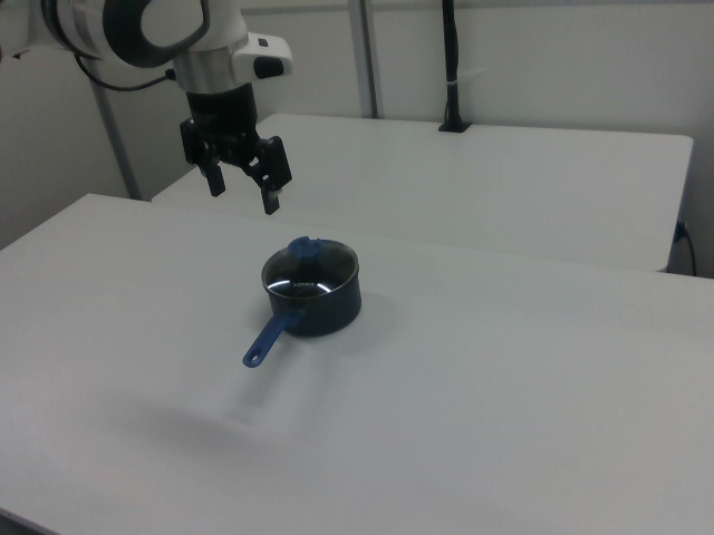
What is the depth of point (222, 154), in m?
0.828
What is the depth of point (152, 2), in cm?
61.3
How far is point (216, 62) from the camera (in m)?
0.717
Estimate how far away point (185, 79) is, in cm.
73.4
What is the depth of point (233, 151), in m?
0.802
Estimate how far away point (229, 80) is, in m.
0.734
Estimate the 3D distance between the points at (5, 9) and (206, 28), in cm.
18.5
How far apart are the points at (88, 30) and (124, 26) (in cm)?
4.1
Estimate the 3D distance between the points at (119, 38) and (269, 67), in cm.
17.5
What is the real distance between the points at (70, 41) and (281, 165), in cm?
25.7
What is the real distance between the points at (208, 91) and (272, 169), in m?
0.114
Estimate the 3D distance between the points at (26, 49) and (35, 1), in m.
0.046
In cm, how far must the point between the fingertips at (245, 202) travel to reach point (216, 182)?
4.8
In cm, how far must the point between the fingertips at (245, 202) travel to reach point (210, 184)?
5.2
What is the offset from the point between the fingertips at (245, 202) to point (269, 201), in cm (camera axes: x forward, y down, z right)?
-3.9, 0.2, 3.5
